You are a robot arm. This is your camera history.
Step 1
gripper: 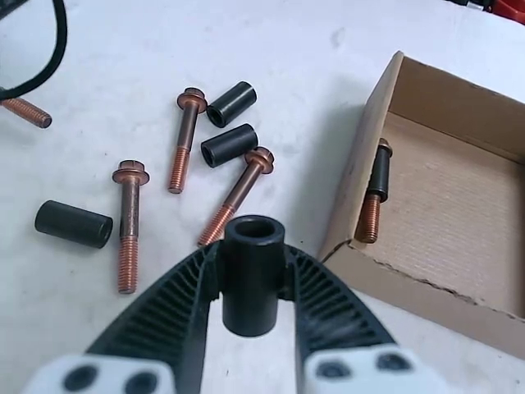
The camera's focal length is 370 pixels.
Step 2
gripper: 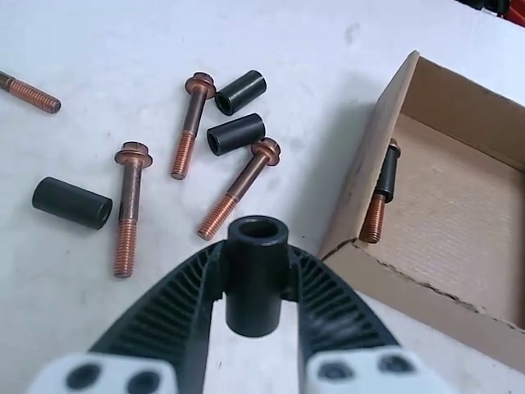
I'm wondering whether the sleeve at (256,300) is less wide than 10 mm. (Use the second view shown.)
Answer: no
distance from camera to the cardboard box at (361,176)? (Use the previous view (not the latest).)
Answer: About 207 mm from the camera.
